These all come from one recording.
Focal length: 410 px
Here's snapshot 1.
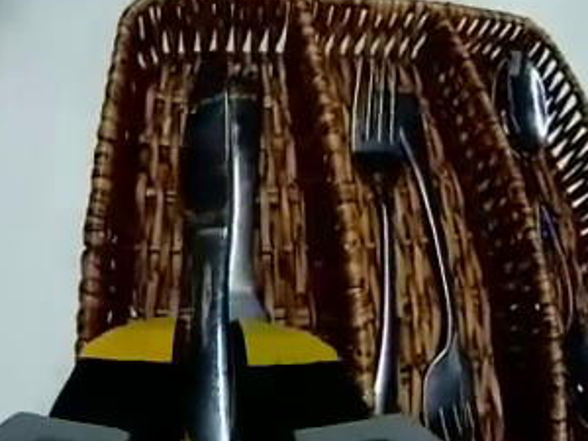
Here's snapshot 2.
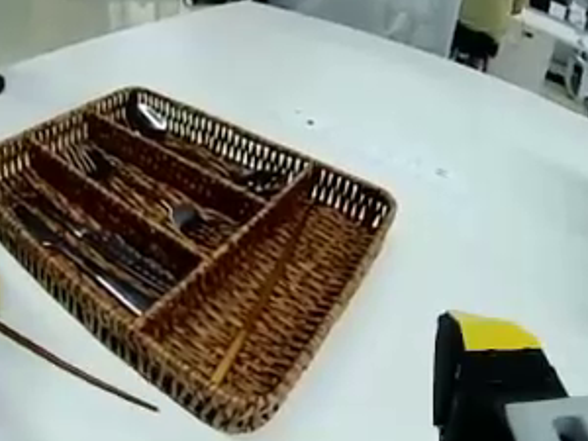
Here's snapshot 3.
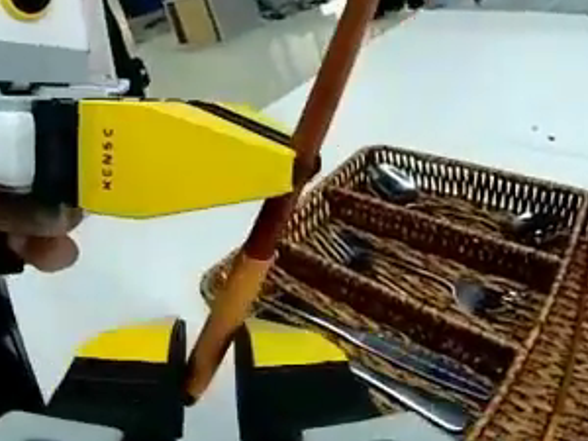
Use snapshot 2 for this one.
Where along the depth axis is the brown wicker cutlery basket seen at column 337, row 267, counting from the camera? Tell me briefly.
Roughly 0.381 meters from the viewpoint.
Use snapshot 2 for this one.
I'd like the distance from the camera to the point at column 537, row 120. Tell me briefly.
About 0.785 meters from the camera.
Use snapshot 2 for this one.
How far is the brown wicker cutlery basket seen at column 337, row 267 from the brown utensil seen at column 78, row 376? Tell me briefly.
My estimate is 0.236 meters.
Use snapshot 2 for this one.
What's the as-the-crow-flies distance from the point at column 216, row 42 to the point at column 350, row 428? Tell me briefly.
It's about 0.762 meters.
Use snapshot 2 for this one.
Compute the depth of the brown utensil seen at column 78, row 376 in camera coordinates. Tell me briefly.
Close to 0.244 meters.
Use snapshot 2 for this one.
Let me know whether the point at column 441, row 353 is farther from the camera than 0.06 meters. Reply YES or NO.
YES
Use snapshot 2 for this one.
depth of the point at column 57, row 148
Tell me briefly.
Looks like 0.409 meters.
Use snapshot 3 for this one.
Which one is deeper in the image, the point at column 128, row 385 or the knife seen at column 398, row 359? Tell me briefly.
That would be the knife seen at column 398, row 359.
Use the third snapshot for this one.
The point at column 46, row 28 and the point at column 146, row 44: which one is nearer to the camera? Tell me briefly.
It looks like the point at column 46, row 28 is nearer.
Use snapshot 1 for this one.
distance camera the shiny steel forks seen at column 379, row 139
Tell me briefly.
I'd say 0.206 meters.
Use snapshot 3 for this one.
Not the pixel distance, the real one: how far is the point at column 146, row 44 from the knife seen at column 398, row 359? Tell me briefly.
~6.425 meters
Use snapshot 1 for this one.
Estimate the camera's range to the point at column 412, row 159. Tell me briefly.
The depth is 0.207 meters.
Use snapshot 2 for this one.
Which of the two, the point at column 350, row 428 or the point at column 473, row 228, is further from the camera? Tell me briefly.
It's the point at column 473, row 228.
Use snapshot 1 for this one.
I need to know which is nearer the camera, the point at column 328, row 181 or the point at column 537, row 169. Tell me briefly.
The point at column 328, row 181, by the look of it.
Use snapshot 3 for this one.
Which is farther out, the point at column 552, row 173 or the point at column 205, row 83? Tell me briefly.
The point at column 205, row 83 is the farther one.
